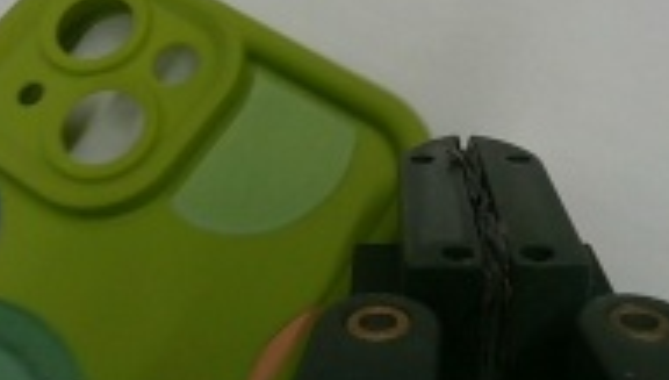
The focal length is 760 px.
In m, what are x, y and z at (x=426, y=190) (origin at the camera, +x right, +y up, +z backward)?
(0.011, 0.000, -0.088)

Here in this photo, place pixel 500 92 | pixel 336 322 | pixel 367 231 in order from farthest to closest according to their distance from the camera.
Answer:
pixel 500 92 → pixel 367 231 → pixel 336 322

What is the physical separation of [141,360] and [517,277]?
0.056 metres

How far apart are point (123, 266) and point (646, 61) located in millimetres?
89

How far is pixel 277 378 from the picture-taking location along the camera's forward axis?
94 millimetres

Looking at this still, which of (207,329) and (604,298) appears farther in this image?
(207,329)

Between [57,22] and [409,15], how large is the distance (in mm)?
58

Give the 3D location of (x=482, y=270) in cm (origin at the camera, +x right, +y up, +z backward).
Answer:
(1.5, -0.8, -7.3)

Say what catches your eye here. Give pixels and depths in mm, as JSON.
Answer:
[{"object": "phone case", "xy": [5, 284], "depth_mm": 111}]

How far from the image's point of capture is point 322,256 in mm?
105

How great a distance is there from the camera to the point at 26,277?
0.111m

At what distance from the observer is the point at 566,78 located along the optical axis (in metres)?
0.124

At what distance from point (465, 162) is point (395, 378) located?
0.128ft

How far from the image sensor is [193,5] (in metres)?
0.122

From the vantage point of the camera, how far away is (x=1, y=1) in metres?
0.142

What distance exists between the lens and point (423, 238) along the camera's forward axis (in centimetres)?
7.8

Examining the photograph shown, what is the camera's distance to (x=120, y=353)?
0.105 metres

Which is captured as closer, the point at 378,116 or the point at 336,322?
the point at 336,322
